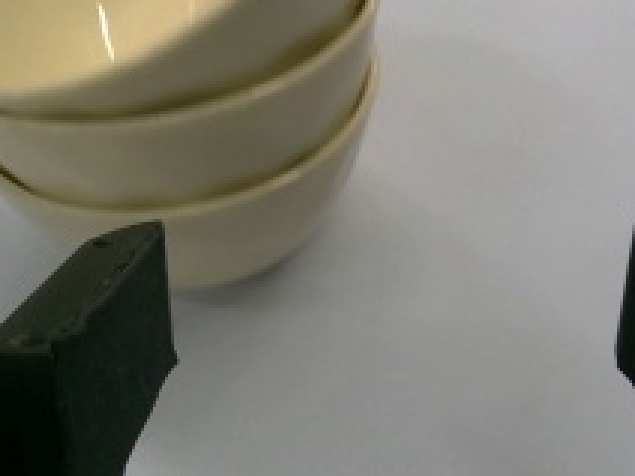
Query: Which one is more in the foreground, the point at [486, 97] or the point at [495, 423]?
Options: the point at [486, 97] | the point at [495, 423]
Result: the point at [495, 423]
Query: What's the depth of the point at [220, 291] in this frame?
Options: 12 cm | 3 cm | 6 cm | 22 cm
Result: 22 cm
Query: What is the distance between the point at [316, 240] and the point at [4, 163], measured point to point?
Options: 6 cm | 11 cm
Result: 11 cm
